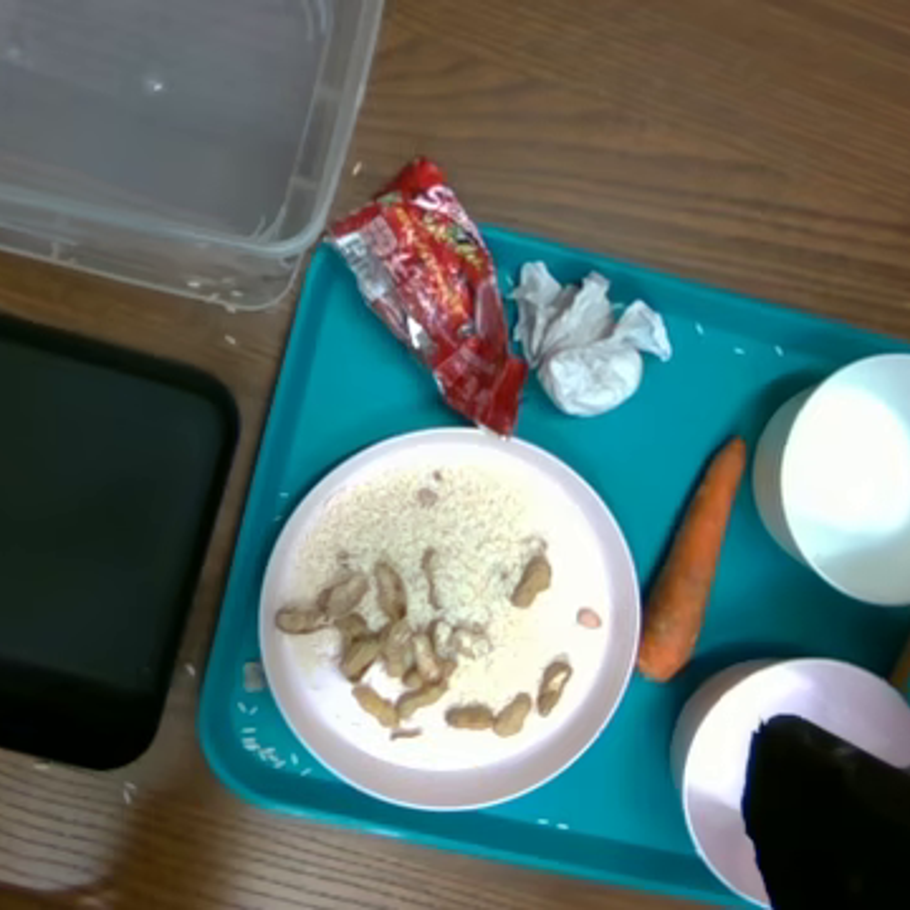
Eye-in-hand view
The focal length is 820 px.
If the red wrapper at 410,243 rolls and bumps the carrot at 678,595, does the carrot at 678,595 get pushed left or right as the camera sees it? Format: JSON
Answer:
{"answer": "right"}
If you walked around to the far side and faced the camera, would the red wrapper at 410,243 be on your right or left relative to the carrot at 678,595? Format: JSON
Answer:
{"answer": "right"}
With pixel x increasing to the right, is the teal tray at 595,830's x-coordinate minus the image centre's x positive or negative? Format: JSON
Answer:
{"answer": "positive"}
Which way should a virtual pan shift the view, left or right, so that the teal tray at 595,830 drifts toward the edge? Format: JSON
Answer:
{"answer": "left"}
